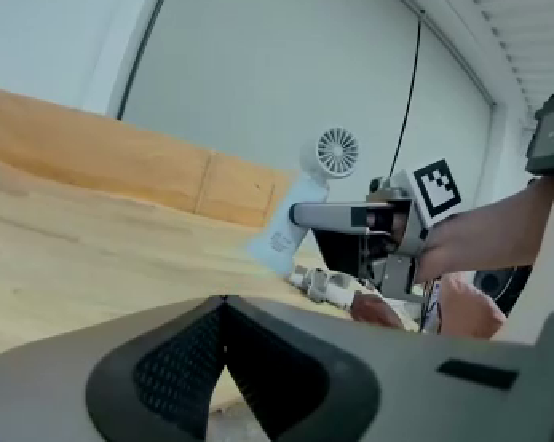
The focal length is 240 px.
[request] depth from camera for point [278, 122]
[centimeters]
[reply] 124.4 cm.
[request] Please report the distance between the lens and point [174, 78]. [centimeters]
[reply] Maybe 93.1 cm.
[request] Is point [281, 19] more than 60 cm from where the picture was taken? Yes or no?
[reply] Yes
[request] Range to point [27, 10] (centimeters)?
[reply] The camera is 37.6 cm from point [27, 10].
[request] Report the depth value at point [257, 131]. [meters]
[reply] 1.209 m from the camera.
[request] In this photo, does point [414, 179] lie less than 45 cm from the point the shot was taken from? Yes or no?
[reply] Yes
